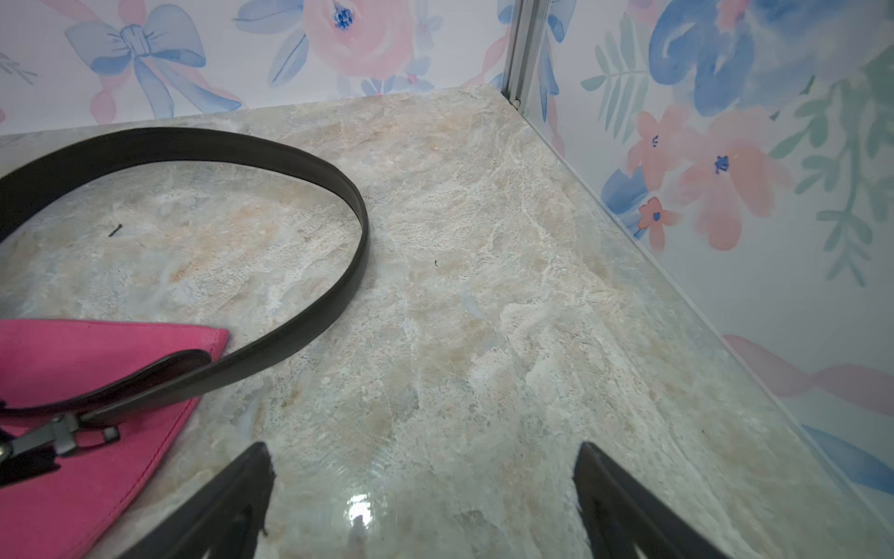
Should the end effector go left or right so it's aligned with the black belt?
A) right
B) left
B
